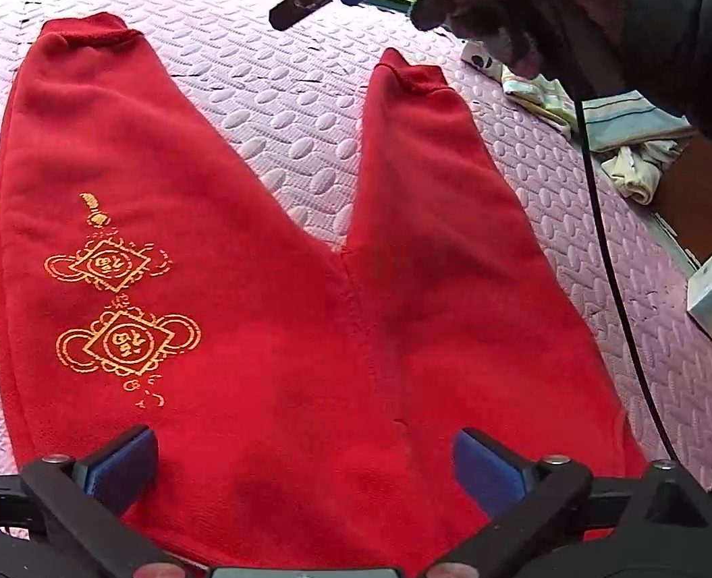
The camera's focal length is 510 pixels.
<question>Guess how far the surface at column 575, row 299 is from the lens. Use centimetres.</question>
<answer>about 34.9 cm</answer>
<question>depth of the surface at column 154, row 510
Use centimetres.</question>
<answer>about 14.1 cm</answer>
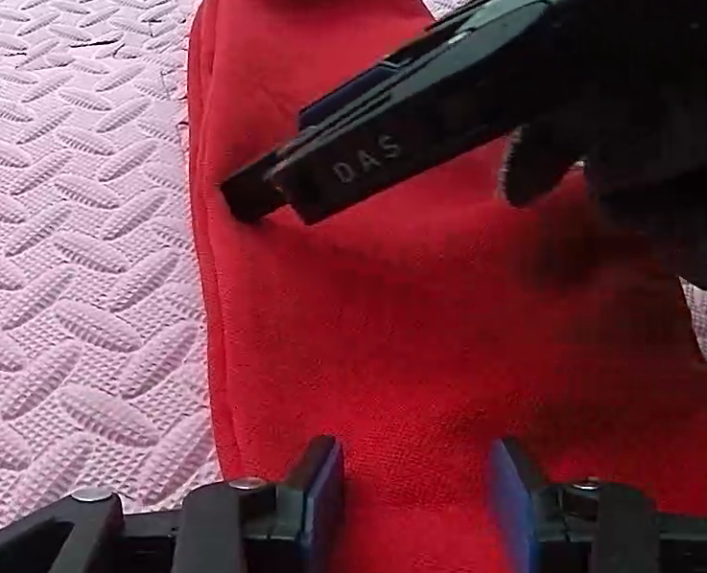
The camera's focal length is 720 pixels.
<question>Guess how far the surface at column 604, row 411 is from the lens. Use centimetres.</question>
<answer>about 18.1 cm</answer>
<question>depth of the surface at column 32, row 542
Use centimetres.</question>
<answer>about 8.3 cm</answer>
